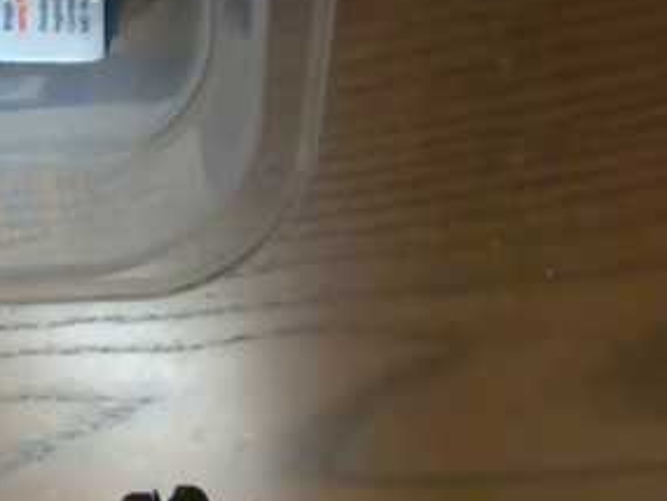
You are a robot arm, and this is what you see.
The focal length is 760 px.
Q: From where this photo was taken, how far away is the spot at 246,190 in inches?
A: About 7.4 inches.
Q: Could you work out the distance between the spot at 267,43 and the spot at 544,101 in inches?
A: About 2.7 inches.
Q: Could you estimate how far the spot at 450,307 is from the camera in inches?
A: About 8.5 inches.
